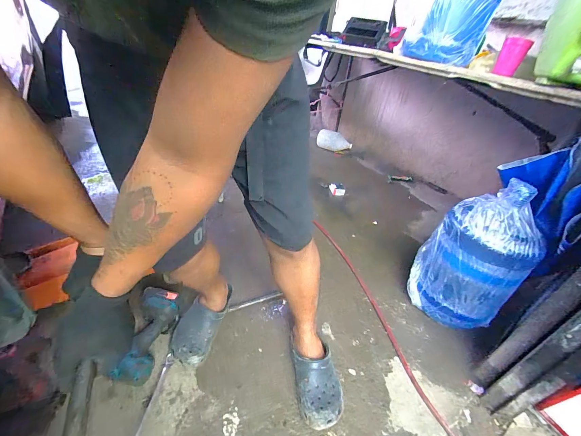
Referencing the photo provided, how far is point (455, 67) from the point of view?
869mm

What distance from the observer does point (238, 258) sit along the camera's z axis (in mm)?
1033

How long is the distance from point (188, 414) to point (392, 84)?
1868 mm

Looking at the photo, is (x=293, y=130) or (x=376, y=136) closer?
(x=293, y=130)

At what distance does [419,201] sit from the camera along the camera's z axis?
1.658m

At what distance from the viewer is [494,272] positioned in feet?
2.450

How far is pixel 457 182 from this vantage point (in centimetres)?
156.3

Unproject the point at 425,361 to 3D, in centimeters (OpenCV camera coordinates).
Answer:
(39.2, 41.6, 78.4)

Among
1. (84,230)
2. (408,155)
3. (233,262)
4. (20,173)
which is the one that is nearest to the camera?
(20,173)

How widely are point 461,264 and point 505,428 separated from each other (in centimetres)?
39.7

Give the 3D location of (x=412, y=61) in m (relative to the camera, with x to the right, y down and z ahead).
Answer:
(0.421, -0.541, 0.932)

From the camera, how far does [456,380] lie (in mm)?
747

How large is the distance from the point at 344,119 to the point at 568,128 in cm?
132.6

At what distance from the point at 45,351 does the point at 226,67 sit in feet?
2.648

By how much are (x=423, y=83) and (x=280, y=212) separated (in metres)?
1.542

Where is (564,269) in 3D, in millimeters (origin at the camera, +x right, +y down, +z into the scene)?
(615, 116, 606)

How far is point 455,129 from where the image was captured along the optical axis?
1.554 meters

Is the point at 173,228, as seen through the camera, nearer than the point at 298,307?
Yes

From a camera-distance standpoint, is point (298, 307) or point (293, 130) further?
point (298, 307)

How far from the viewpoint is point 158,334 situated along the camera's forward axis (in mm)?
724

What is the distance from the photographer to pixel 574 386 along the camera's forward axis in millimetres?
593

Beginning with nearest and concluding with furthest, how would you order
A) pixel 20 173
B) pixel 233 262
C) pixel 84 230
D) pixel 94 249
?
pixel 20 173
pixel 84 230
pixel 94 249
pixel 233 262

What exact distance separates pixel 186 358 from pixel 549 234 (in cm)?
96.2
